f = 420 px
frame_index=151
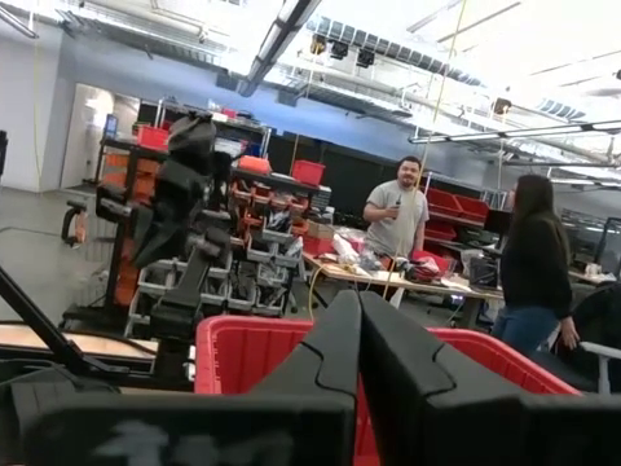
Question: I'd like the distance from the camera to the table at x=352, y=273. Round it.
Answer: 2.5 metres from the camera.

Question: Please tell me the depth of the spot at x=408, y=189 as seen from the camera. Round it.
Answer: Close to 3.0 metres.

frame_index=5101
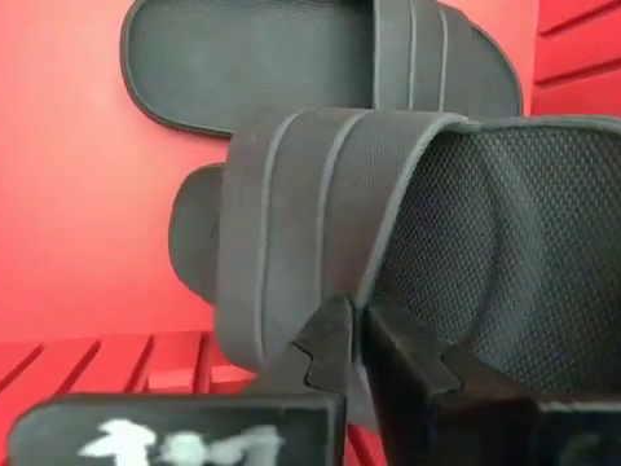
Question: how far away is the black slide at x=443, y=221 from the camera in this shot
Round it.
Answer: Somewhere near 0.1 metres.

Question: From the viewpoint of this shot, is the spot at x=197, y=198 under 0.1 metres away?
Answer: No.

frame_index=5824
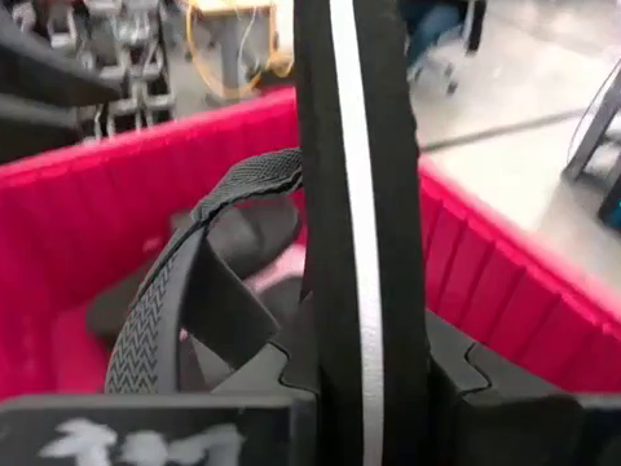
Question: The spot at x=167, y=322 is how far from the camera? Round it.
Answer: Its depth is about 0.1 metres.

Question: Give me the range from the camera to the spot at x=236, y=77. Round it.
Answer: 2.6 metres from the camera.

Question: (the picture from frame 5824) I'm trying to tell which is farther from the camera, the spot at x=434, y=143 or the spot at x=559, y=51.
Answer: The spot at x=559, y=51 is further away.

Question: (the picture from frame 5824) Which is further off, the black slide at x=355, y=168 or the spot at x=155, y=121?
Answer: I'd go with the spot at x=155, y=121.

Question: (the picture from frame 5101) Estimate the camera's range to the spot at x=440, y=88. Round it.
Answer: Maybe 0.2 metres.

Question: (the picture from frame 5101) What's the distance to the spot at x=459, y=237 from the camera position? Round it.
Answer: About 0.1 metres from the camera.

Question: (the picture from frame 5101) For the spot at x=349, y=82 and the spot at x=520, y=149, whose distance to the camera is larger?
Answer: The spot at x=349, y=82, it's more distant.

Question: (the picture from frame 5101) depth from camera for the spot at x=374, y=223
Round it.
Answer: Maybe 0.1 metres.

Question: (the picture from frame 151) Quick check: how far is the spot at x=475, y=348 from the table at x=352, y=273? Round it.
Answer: ~1.9 metres

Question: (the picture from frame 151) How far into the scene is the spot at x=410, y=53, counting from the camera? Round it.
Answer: The spot at x=410, y=53 sits about 4.2 metres away.

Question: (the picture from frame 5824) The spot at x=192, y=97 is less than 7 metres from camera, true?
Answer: Yes.

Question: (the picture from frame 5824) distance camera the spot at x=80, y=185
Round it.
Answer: I'd estimate 0.4 metres.

